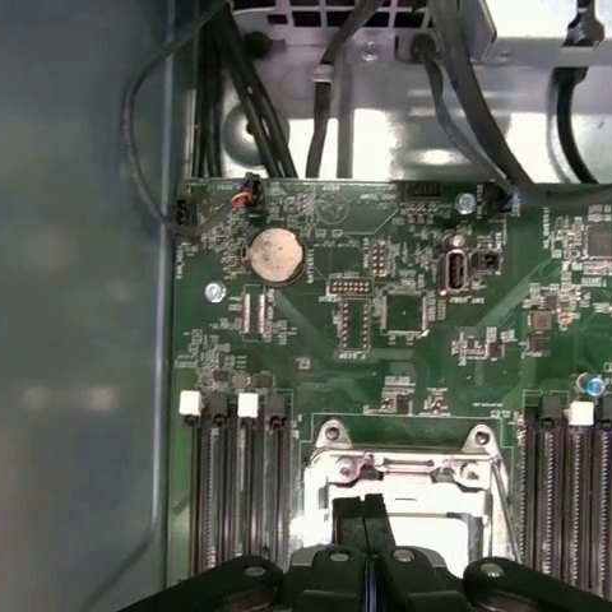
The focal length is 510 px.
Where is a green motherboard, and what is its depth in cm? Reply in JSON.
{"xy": [510, 366], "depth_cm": 19.0}
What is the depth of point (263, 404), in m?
0.181
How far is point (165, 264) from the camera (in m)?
0.189
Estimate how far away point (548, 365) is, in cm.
18.9
